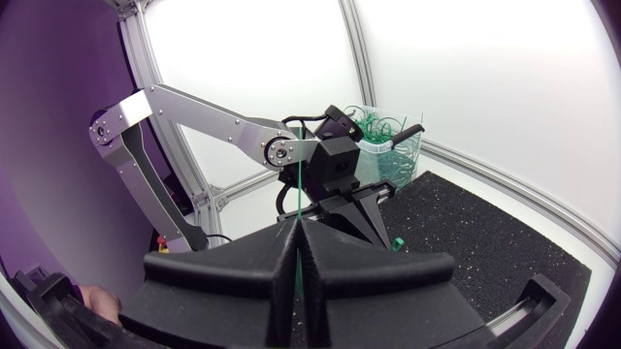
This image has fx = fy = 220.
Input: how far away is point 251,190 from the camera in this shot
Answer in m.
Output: 0.759 m.
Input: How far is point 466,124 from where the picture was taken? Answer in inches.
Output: 19.6 in.
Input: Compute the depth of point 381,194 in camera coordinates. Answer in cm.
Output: 28.2 cm.
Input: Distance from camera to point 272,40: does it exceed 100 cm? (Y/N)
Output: N.
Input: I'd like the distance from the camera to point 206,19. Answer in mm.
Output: 539 mm.
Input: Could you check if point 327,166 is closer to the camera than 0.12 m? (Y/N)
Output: N.
